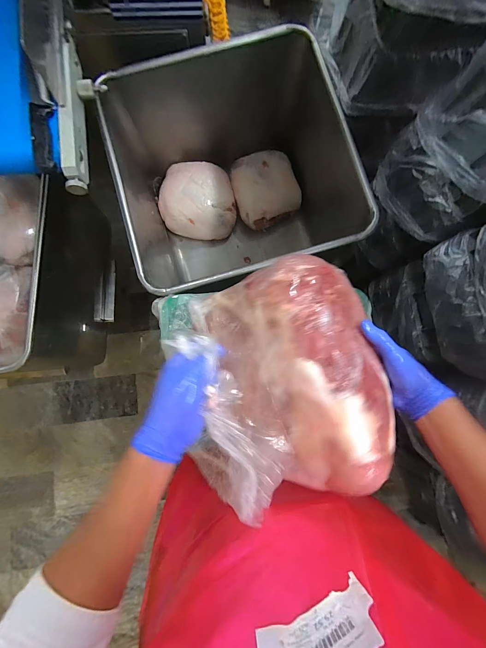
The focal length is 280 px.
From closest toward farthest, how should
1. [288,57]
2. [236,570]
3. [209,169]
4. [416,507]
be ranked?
[236,570], [288,57], [209,169], [416,507]

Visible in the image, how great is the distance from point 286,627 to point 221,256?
3.878 feet

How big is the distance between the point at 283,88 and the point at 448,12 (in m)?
0.448

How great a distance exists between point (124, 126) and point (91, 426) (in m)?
1.228

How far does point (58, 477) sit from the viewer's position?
1271 mm

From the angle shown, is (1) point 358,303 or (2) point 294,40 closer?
(1) point 358,303

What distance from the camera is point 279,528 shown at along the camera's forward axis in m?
0.315

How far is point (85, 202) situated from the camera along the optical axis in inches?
43.56

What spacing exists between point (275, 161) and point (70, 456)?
1590 mm

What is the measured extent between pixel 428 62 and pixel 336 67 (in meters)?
0.325

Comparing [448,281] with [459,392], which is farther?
[459,392]

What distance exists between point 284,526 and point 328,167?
105.9cm

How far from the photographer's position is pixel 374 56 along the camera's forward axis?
0.807 meters

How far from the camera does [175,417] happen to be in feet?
1.027

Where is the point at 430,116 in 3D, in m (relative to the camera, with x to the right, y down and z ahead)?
(0.506, -0.559, 0.747)

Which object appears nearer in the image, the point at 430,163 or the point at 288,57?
the point at 430,163

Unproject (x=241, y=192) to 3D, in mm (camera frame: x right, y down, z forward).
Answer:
(-7, -542, 1146)

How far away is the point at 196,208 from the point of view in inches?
43.59

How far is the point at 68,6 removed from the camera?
0.548 m

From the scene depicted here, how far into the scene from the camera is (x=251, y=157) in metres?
1.138

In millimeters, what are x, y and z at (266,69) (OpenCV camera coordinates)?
(77, -828, 904)

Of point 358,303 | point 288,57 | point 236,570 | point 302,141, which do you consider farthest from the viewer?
point 302,141

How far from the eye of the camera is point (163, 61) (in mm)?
862
